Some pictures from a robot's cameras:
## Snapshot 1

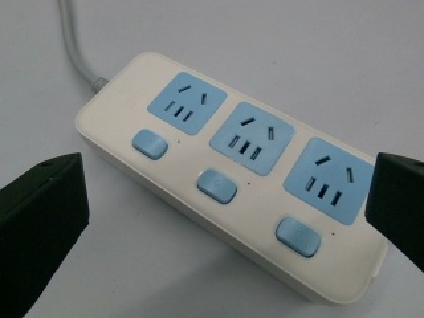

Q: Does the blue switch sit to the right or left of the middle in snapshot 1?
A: right
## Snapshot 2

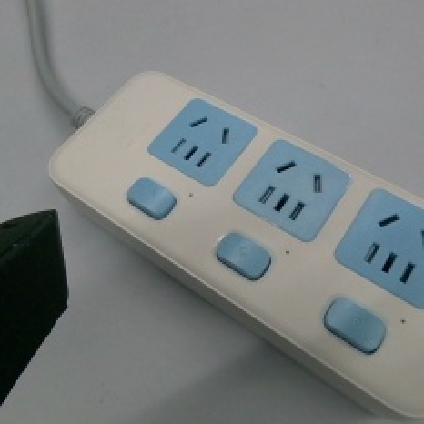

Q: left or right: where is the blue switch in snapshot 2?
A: right
